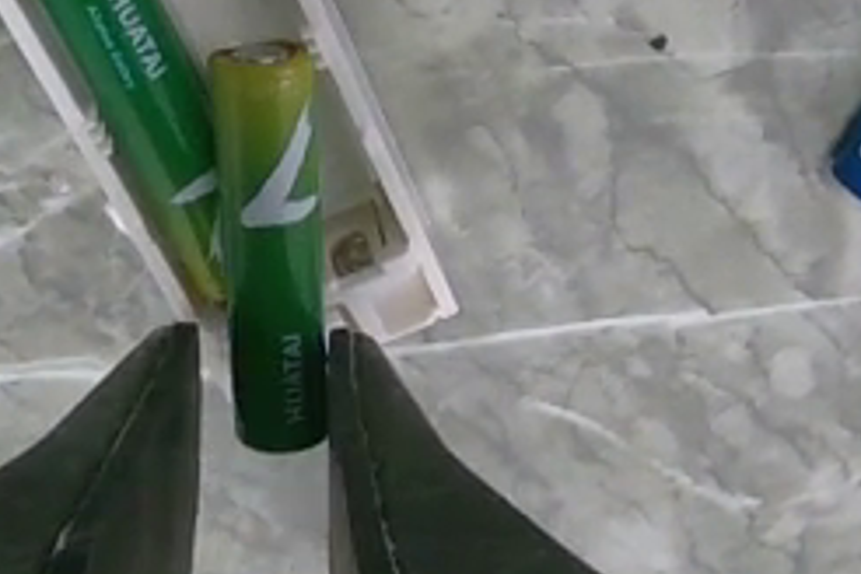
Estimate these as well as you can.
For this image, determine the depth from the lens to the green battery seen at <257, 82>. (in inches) It's about 5 inches away.
